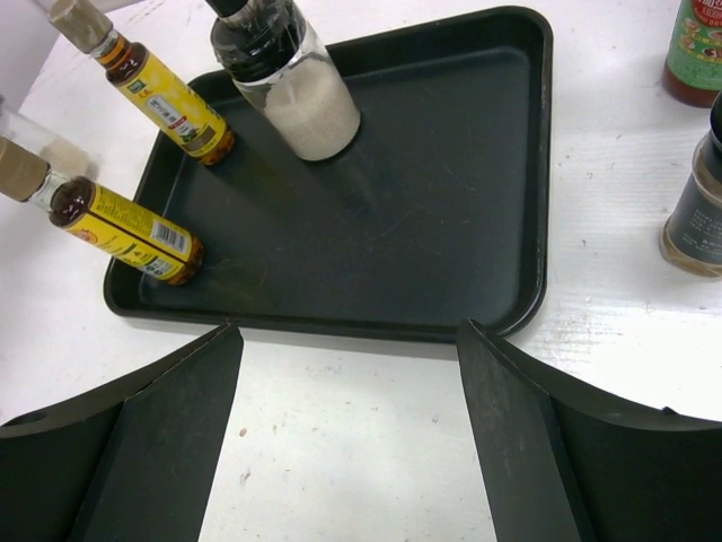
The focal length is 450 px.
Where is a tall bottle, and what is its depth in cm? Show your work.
Pixel: (182, 113)
Opposite edges: (125, 95), (157, 60)
Span in pixels = √((157 − 125)² + (95 − 60)²) = 47 px
Real span ≈ 3.5 cm
Distance = focal length × real span / span in pixels = 450 × 3.5 / 47 = 33.5 cm
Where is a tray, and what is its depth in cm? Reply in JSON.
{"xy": [407, 236], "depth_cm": 29.7}
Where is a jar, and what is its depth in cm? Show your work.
Pixel: (279, 64)
Opposite edges: (245, 95), (321, 43)
Span in pixels = √((321 − 245)² + (95 − 43)²) = 92 px
Real span ≈ 6.1 cm
Distance = focal length × real span / span in pixels = 450 × 6.1 / 92 = 29.8 cm
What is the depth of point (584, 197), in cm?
26.0
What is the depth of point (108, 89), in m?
0.54
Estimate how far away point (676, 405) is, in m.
0.21
